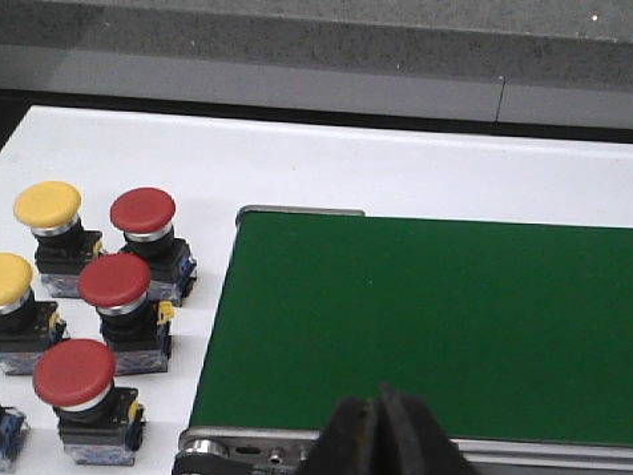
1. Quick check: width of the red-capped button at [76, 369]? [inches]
1.4 inches
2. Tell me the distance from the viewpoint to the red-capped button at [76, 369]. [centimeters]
31.9 centimeters
